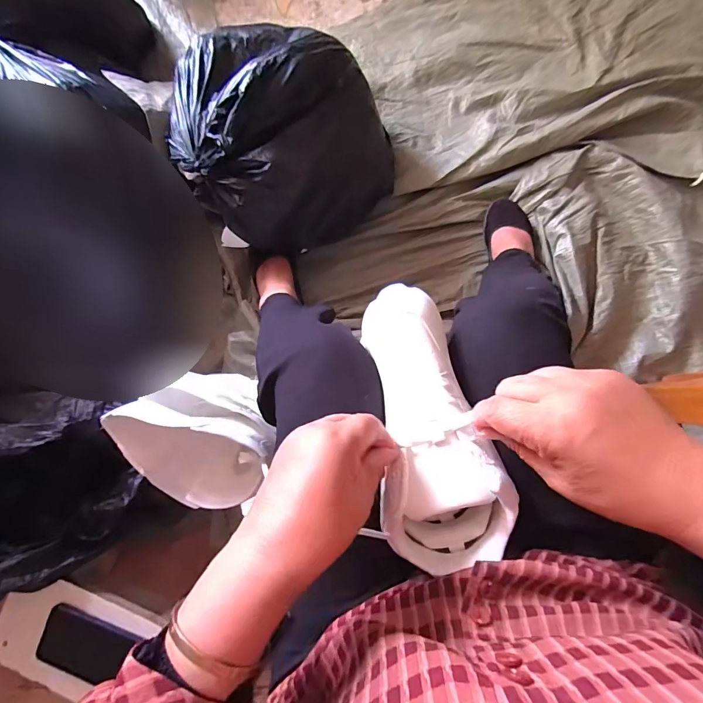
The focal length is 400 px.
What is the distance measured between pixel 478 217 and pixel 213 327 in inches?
23.30

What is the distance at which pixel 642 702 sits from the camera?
16.7 cm

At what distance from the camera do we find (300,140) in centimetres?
67.8

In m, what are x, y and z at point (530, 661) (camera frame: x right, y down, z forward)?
(0.093, 0.161, 0.208)

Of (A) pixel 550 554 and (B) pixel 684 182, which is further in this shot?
(B) pixel 684 182

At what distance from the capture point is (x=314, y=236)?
0.769m

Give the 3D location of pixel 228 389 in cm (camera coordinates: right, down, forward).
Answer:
(-18.8, 5.8, 61.1)

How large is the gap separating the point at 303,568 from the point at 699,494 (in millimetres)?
223

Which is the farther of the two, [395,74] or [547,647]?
[395,74]

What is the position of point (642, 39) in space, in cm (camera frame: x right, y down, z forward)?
(61.3, -65.7, 84.3)

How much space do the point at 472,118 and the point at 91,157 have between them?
29.36 inches

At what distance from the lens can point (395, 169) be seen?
829 mm

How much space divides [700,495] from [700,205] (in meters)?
0.842

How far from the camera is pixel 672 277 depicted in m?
0.742

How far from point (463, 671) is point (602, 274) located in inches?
30.19

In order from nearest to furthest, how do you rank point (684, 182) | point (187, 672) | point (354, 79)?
point (187, 672) < point (354, 79) < point (684, 182)

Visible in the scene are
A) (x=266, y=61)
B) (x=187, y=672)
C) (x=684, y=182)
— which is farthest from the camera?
(x=684, y=182)

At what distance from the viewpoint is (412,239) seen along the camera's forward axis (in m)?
0.826

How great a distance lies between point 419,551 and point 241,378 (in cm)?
40.7

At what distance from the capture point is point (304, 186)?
716 mm

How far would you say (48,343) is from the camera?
0.717 meters

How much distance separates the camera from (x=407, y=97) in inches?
34.26

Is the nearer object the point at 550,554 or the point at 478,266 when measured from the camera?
the point at 550,554
